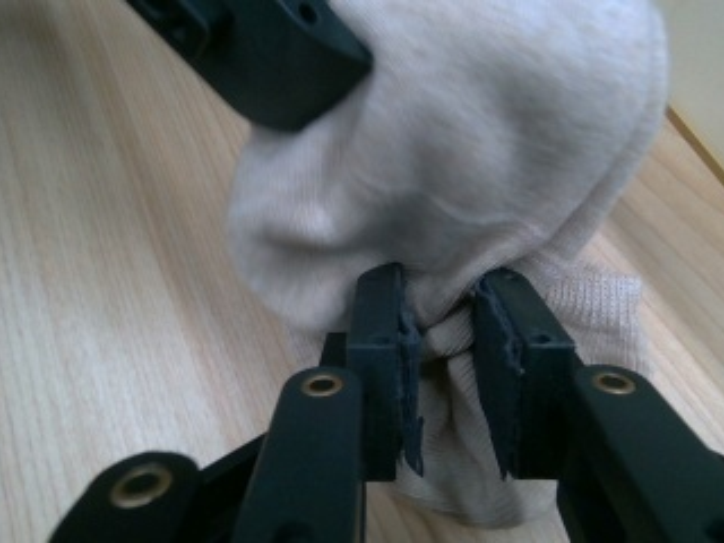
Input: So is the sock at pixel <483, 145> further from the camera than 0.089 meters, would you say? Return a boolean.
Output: false
